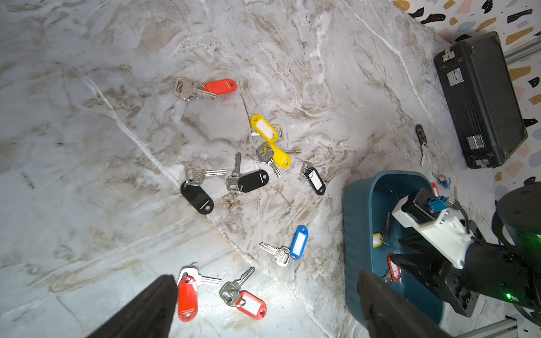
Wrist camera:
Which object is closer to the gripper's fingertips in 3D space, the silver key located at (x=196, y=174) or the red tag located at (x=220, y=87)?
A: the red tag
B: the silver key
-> B: the silver key
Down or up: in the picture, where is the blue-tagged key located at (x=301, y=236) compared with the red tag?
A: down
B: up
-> A: down
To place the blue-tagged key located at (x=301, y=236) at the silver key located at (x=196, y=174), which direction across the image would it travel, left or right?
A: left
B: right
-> A: left
